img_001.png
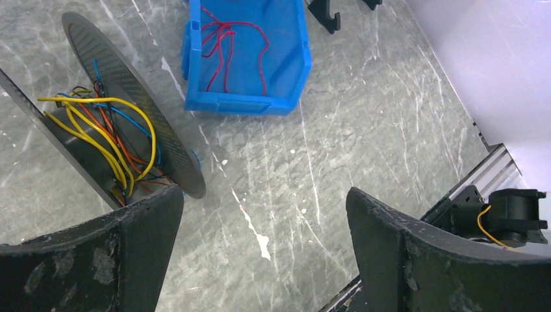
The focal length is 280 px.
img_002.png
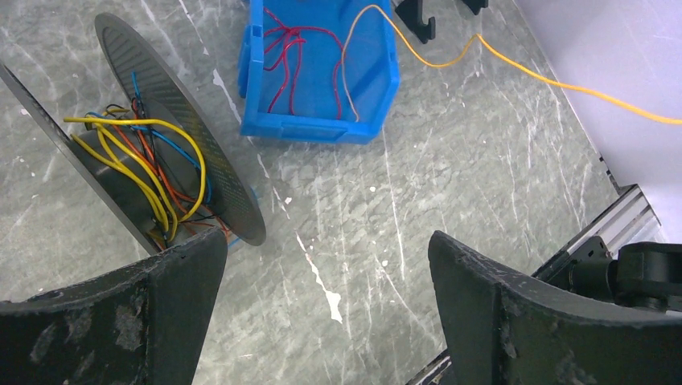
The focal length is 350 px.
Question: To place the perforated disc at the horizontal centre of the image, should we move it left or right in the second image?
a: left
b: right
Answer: b

